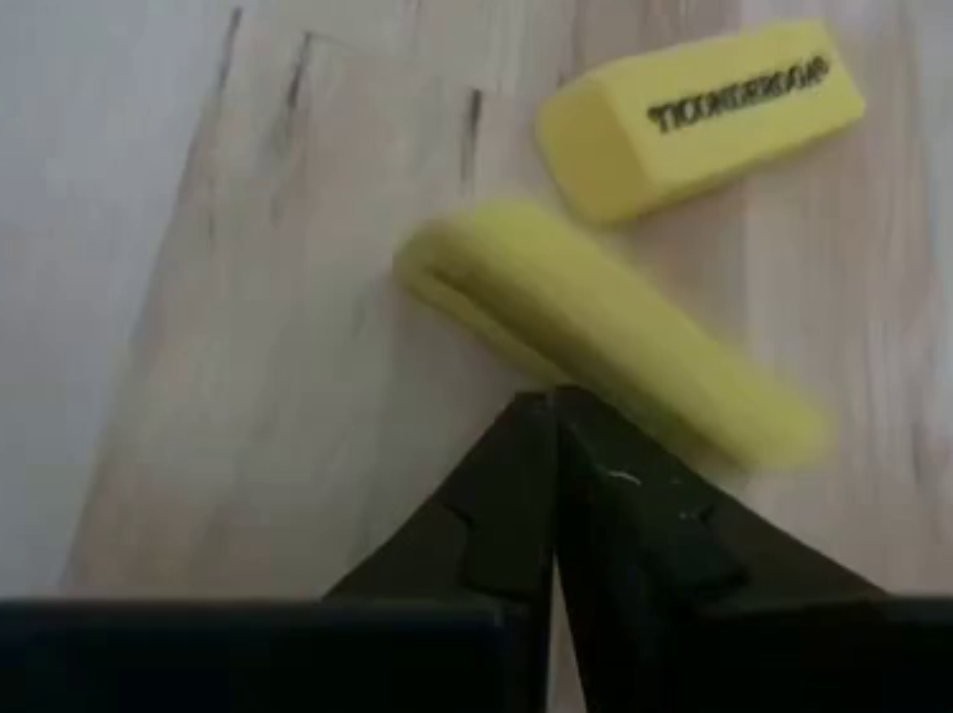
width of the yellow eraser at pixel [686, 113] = 2.3cm.
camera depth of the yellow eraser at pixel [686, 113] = 12.9cm.
